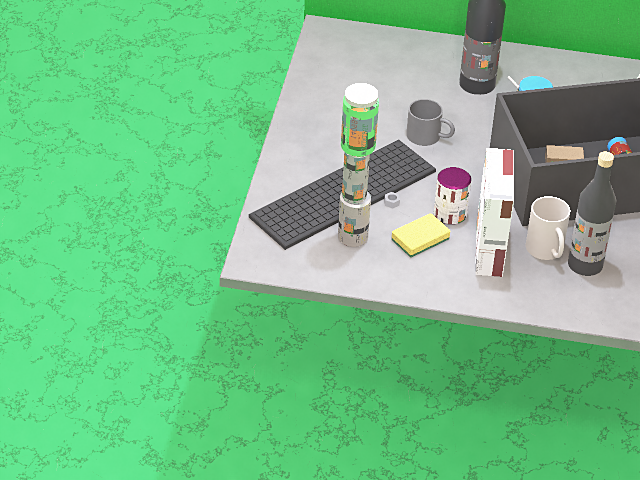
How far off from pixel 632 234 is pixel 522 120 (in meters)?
0.37

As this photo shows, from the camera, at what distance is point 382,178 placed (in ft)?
12.54

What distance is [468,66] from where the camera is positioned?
4046 millimetres

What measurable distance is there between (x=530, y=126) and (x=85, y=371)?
4.142ft

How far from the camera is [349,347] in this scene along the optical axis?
14.204 ft

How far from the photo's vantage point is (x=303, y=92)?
4071mm

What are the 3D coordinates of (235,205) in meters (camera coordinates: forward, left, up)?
(4.712, 0.234, 0.095)

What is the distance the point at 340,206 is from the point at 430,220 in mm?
218

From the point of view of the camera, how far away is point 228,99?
505.9 cm

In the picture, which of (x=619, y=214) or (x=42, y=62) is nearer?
(x=619, y=214)

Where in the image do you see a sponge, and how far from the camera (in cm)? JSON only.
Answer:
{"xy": [420, 235], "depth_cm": 367.5}

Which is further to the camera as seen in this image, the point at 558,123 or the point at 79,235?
the point at 79,235

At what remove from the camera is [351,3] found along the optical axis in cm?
429.4

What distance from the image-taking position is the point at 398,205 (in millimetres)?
3780

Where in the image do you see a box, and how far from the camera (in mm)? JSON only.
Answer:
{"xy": [494, 212], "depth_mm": 3504}

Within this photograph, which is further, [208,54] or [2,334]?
[208,54]

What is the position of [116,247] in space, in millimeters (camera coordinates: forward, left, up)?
(4571, 546, -20)

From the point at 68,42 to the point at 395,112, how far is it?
1571mm

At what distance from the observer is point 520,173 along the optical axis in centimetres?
371.4
